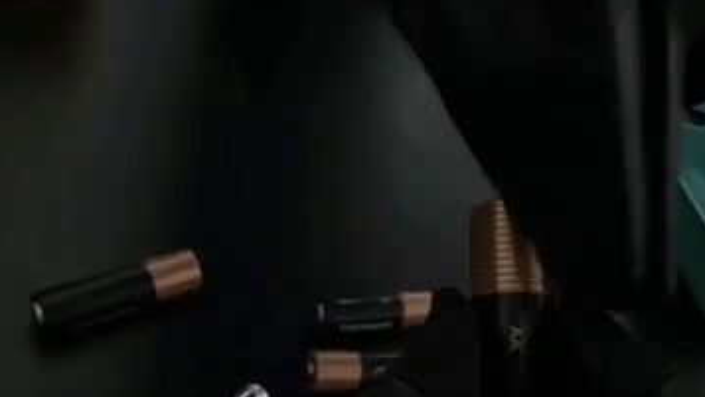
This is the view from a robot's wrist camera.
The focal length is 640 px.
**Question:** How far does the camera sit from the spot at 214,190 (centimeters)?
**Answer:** About 26.9 cm from the camera.

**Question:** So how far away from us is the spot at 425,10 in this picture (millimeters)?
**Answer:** The spot at 425,10 sits about 97 mm away.

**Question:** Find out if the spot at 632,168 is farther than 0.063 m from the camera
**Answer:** yes

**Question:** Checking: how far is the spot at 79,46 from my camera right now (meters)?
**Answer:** The spot at 79,46 sits about 0.296 m away.

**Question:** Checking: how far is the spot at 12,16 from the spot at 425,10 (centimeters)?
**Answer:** 25.3 cm or so.

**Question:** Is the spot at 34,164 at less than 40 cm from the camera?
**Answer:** yes

